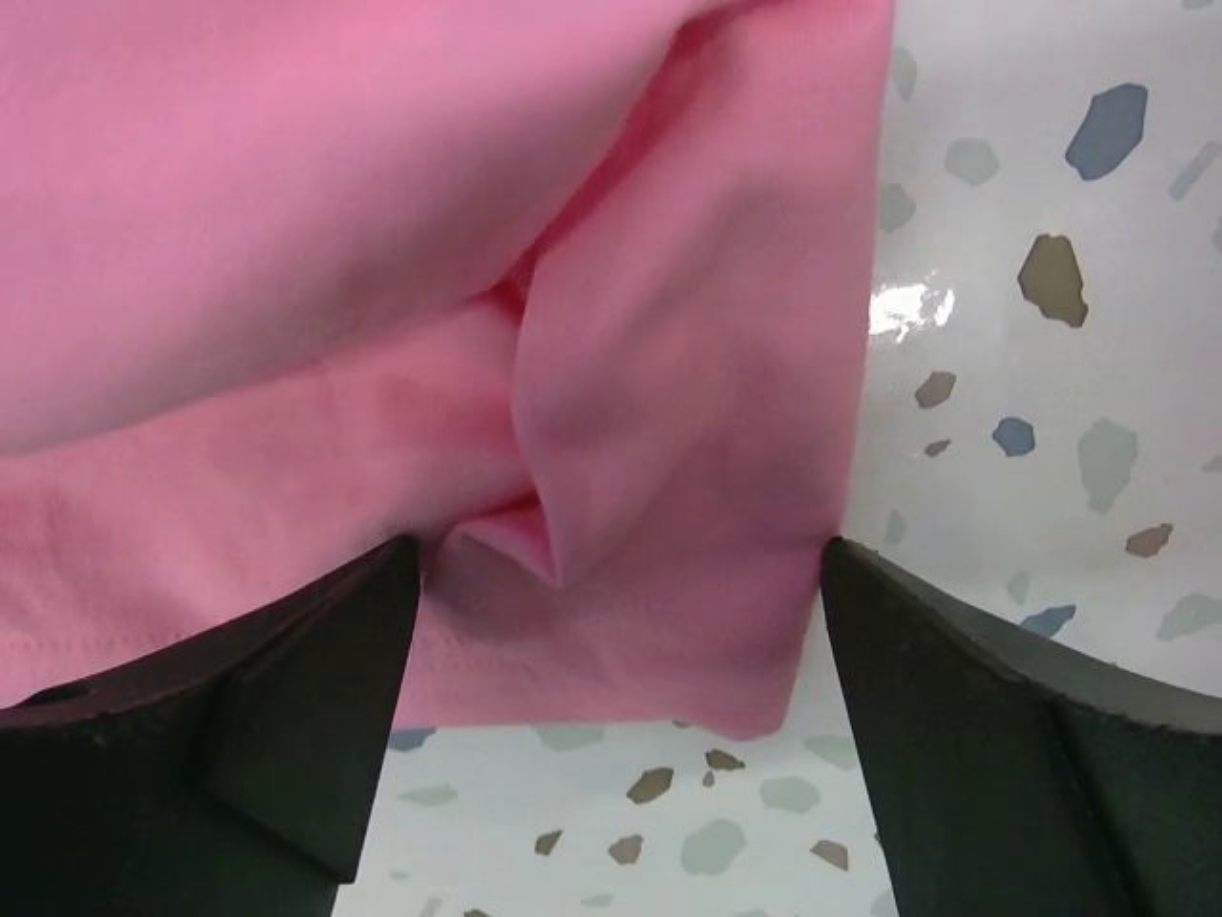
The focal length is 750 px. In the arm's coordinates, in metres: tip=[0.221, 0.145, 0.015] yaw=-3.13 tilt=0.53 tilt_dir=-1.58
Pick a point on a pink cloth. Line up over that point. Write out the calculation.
Pink cloth: pixel (499, 277)
Going straight down, the gripper lands at: (619, 560)
Error right in the image ~ -0.020 m
Error up in the image ~ 0.055 m
Image right, in the arm's axes = (cos(yaw), sin(yaw)) = (cos(-3.13), sin(-3.13)) = (-1.000, -0.012)
Image up, in the arm's axes = (-sin(yaw), cos(yaw)) = (0.012, -1.000)
Move = error right * image right + error up * image up = -0.020 * (-1.000, -0.012) + 0.055 * (0.012, -1.000) = (0.021, -0.055) m
New position = tip + move = (0.221, 0.145) + (0.021, -0.055) = (0.242, 0.090) m
Length of the move = sqrt(0.021**2 + (-0.055)**2) = 0.059 m
Lined up before the move (within 0.02 m)? 0.059 >= 0.02, so no
